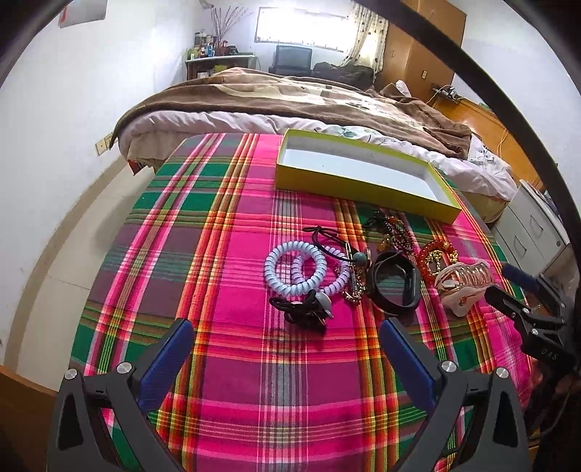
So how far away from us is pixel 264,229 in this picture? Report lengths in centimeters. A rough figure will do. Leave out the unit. 23
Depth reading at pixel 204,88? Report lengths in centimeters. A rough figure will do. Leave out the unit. 66
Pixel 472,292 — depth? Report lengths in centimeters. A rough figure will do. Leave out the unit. 15
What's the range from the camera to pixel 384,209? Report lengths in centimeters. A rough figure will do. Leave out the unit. 28
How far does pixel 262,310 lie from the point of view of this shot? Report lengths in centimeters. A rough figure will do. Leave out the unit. 17
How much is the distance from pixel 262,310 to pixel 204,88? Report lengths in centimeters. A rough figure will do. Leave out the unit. 91
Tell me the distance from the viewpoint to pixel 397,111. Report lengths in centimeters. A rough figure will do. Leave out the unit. 122
